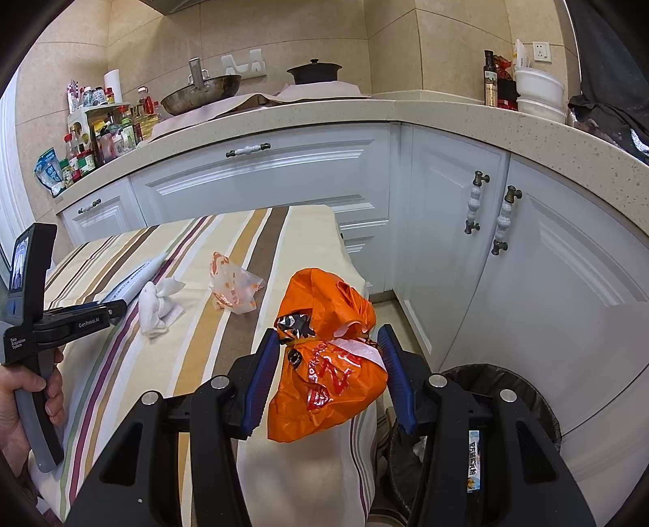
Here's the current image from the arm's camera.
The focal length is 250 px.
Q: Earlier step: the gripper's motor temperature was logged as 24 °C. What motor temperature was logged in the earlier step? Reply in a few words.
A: 24 °C
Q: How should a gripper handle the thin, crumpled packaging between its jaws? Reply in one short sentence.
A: Close the jaws gently around its bunched middle so that it neither tears nor slips.
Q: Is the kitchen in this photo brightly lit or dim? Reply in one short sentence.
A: The kitchen is brightly and fairly evenly lit.
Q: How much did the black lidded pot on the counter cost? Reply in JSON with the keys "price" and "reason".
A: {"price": null, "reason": "The photo can't show what the pot cost."}
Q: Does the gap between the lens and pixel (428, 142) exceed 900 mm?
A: no
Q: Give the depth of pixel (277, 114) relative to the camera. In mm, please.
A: 509 mm from the camera.
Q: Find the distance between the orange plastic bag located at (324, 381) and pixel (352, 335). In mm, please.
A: It's about 26 mm.
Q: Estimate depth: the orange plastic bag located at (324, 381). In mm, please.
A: It's roughly 86 mm from the lens.
